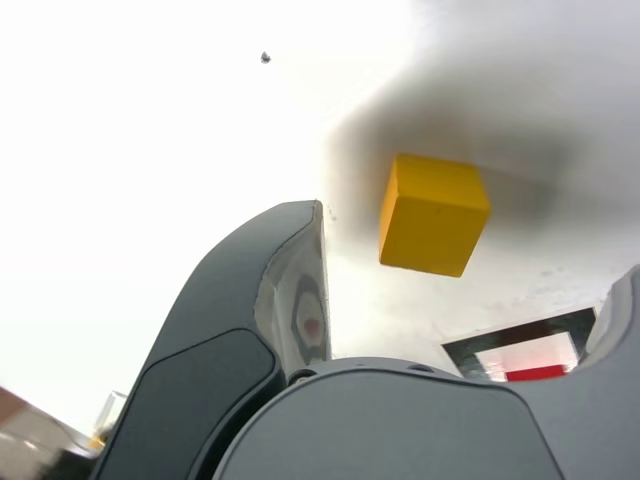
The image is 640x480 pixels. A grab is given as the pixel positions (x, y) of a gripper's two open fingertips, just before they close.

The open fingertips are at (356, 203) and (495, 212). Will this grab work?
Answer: Yes

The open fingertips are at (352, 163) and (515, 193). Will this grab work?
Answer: Yes

